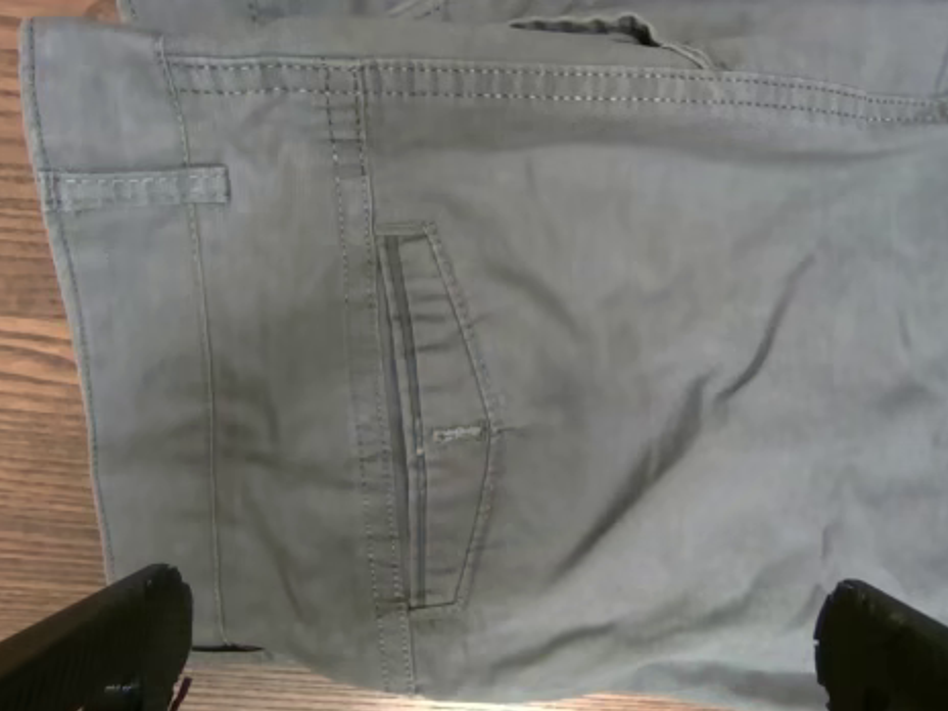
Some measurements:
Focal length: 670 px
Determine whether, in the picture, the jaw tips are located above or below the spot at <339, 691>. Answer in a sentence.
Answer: In the picture, the jaw tips are above the spot at <339, 691>.
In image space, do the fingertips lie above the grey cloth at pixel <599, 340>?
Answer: No.
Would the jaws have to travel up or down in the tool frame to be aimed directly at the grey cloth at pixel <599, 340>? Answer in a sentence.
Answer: Move the gripper down.
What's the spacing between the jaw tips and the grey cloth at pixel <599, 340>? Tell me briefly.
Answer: 16.6 cm from the fingertips.
